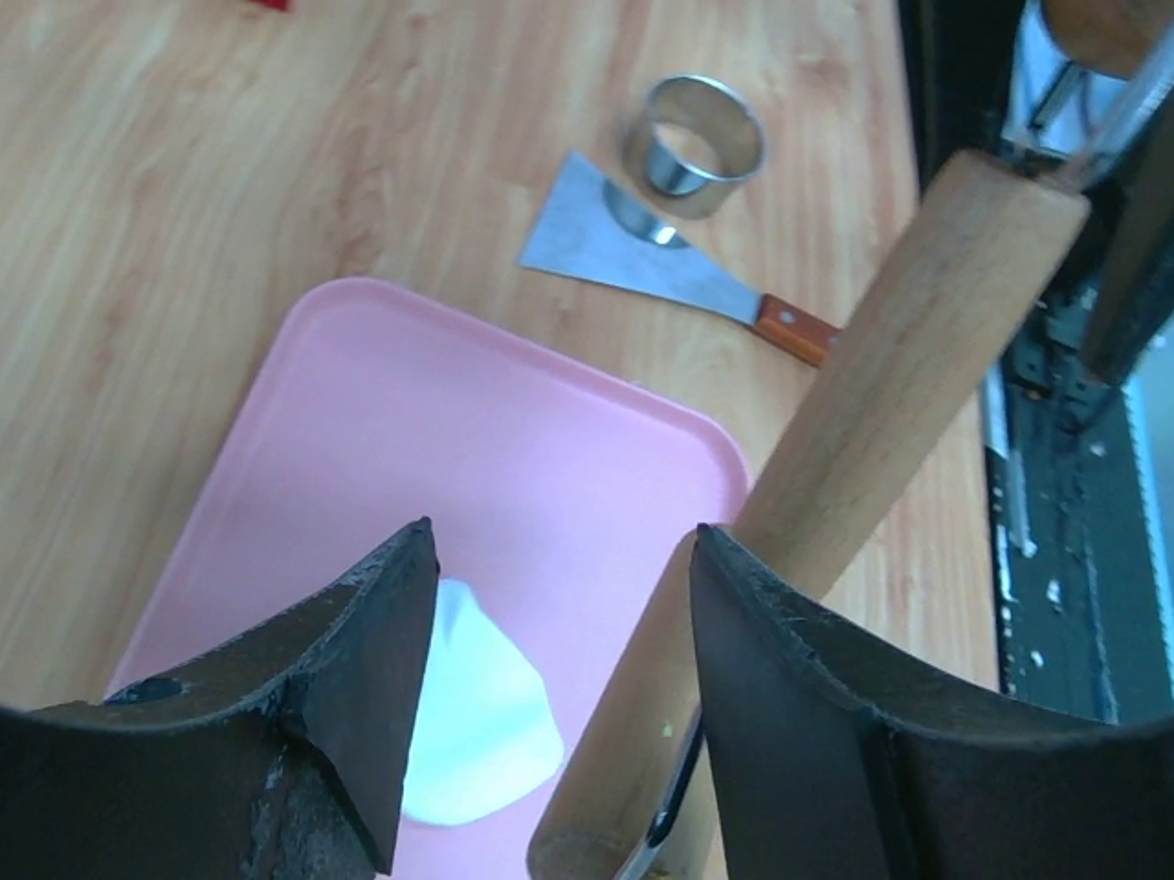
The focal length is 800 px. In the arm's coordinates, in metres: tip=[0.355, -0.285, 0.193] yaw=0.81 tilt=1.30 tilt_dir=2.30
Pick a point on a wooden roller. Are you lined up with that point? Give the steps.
Wooden roller: at (985, 242)
Where the gripper would land if lowered straight down: (424, 660)
Error right in the picture ≈ 0.046 m
Error up in the picture ≈ 0.033 m
Picture right, in the arm's axes = (cos(yaw), sin(yaw)) = (cos(0.81), sin(0.81)) = (0.689, 0.724)
Picture up, in the arm's axes = (-sin(yaw), cos(yaw)) = (-0.724, 0.689)
Move = error right × picture right + error up × picture up = 0.046 × (0.689, 0.724) + 0.033 × (-0.724, 0.689) = (0.008, 0.056) m
Target = tip + move = (0.355, -0.285) + (0.008, 0.056) = (0.363, -0.229) m
Distance to move = √(0.008² + 0.056²) = 0.057 m
Lined up (within 0.02 m)? 0.057 ≥ 0.02, so no
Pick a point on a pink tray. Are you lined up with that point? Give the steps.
Pink tray: at (417, 417)
Where the gripper would land if lowered straight down: (424, 660)
Error right in the picture ≈ -0.011 m
Error up in the picture ≈ 0.101 m
Picture right, in the arm's axes = (cos(yaw), sin(yaw)) = (cos(0.81), sin(0.81)) = (0.689, 0.724)
Picture up, in the arm's axes = (-sin(yaw), cos(yaw)) = (-0.724, 0.689)
Move = error right × picture right + error up × picture up = -0.011 × (0.689, 0.724) + 0.101 × (-0.724, 0.689) = (-0.081, 0.062) m
Target = tip + move = (0.355, -0.285) + (-0.081, 0.062) = (0.274, -0.223) m
Distance to move = √((-0.081)² + 0.062²) = 0.102 m
Lined up (within 0.02 m)? 0.102 ≥ 0.02, so no
